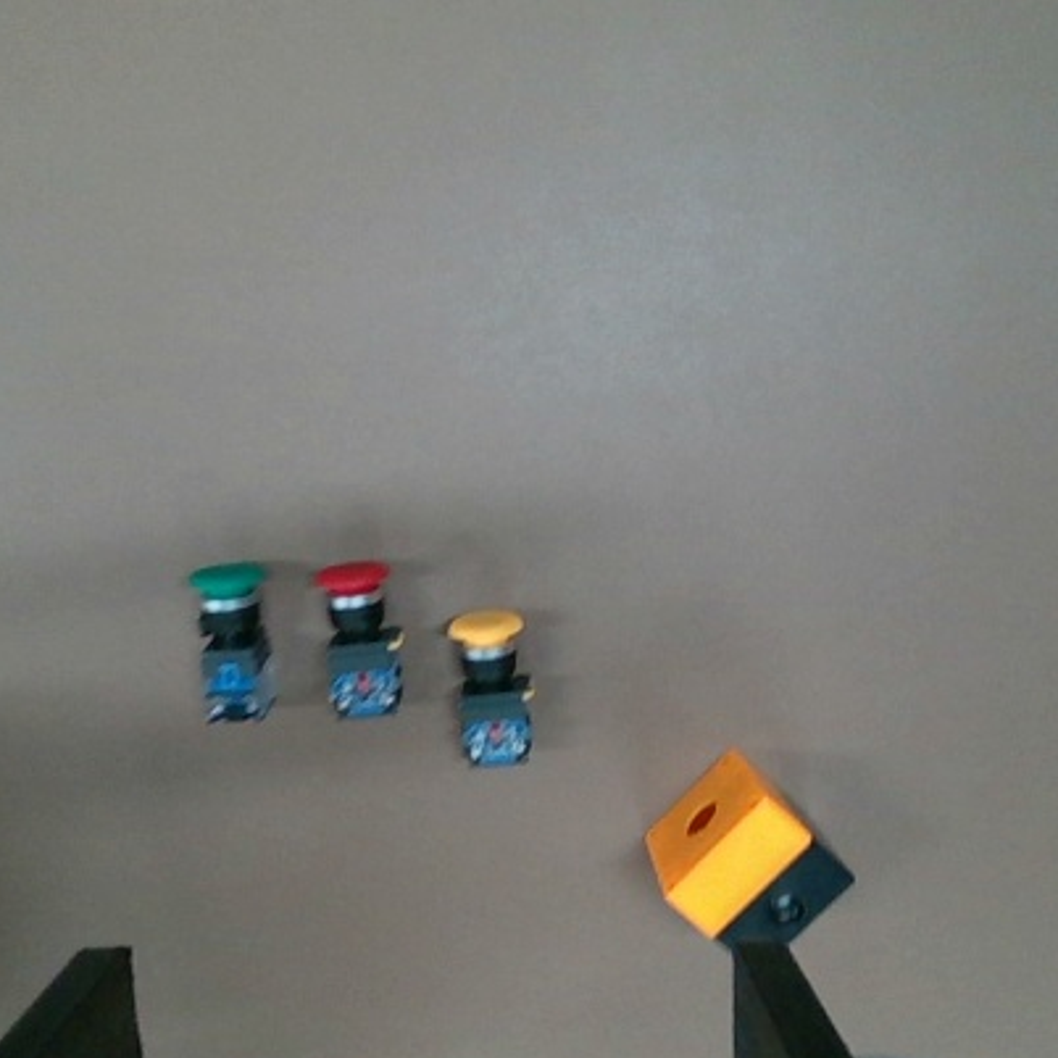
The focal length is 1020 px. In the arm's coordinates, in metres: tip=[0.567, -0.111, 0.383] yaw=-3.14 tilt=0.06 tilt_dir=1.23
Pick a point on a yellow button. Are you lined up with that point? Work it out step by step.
Yellow button: pixel (488, 675)
Going straight down, the gripper lands at: (487, 580)
Error right in the picture ≈ 0.001 m
Error up in the picture ≈ -0.046 m
Picture right, in the arm's axes = (cos(yaw), sin(yaw)) = (cos(-3.14), sin(-3.14)) = (-1.000, -0.002)
Picture up, in the arm's axes = (-sin(yaw), cos(yaw)) = (0.002, -1.000)
Move = error right * picture right + error up * picture up = 0.001 * (-1.000, -0.002) + (-0.046) * (0.002, -1.000) = (-0.001, 0.046) m
Goal = tip + move = (0.567, -0.111) + (-0.001, 0.046) = (0.566, -0.065) m
Length of the move = sqrt((-0.001)^2 + 0.046^2) = 0.046 m
Lined up (within 0.02 m)? 0.046 >= 0.02, so no
